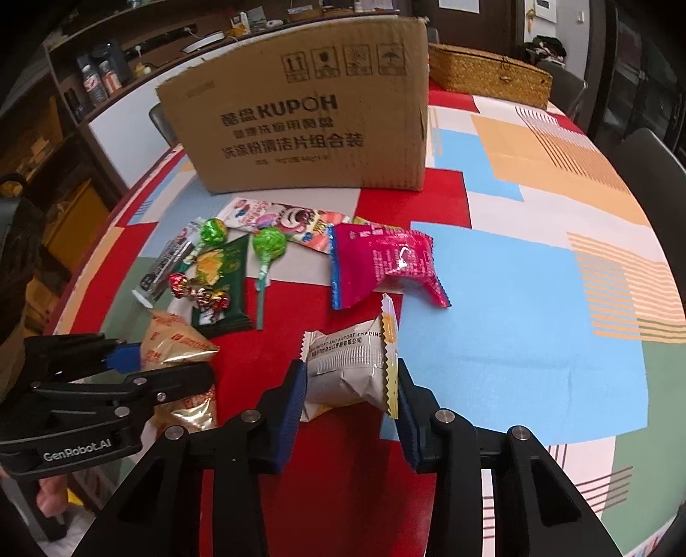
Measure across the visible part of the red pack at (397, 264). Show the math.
True size: about 5.9 cm
Opposite edges: (332, 266), (434, 264)
Apparent size = sqrt((434 - 332)^2 + (266 - 264)^2) = 102 px
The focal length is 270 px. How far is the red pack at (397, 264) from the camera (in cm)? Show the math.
Depth = focal length * true size / apparent size = 270 * 5.9 / 102 = 15.6 cm
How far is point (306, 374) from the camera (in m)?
0.104
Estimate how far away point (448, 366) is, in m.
0.138
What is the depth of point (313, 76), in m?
0.131
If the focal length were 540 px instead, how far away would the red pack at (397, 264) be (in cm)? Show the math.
Depth = focal length * true size / apparent size = 540 * 5.9 / 102 = 31.2 cm
